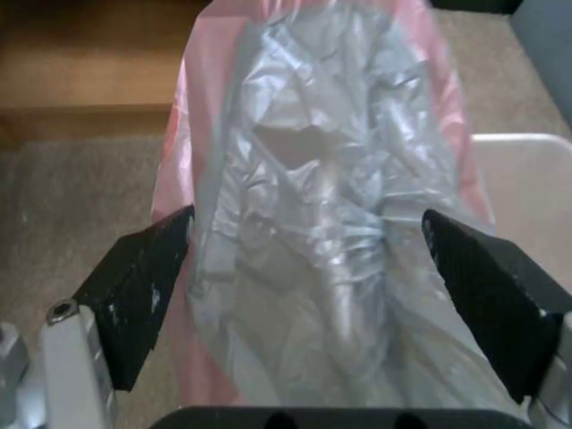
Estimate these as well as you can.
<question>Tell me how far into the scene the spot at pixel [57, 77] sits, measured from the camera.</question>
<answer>About 42.0 centimeters</answer>
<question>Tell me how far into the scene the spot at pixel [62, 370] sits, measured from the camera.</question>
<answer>About 6.1 centimeters</answer>
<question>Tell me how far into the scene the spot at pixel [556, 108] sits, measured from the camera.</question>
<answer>About 73.8 centimeters</answer>
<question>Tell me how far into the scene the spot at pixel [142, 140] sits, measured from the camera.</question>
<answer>About 47.5 centimeters</answer>
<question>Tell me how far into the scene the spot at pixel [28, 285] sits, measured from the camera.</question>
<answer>About 36.7 centimeters</answer>
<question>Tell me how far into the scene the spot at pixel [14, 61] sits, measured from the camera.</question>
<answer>About 41.7 centimeters</answer>
